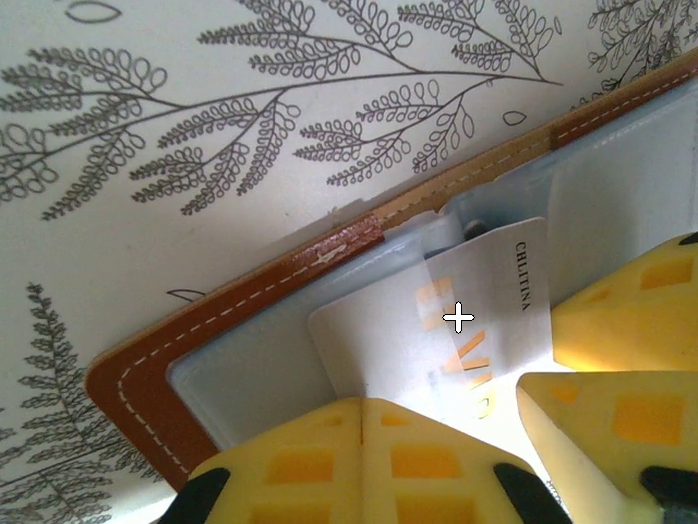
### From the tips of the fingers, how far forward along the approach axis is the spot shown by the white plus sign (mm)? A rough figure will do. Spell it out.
Nine millimetres

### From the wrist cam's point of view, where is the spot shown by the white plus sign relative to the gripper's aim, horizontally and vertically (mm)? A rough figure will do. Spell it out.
Twenty-one millimetres right / twenty-one millimetres up

